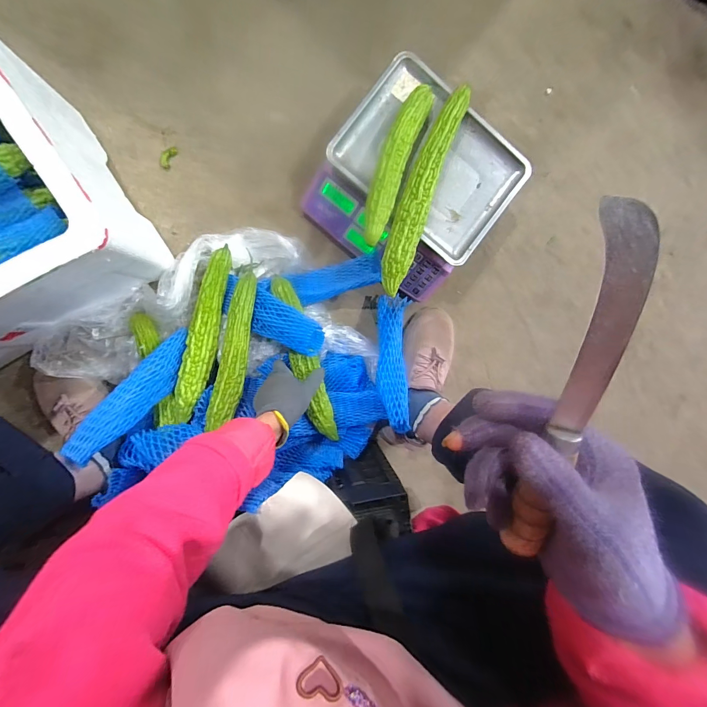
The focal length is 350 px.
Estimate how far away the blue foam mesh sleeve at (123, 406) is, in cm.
52.6
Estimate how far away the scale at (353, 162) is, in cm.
57.7
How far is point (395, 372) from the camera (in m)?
0.564
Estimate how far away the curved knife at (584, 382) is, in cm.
17.6
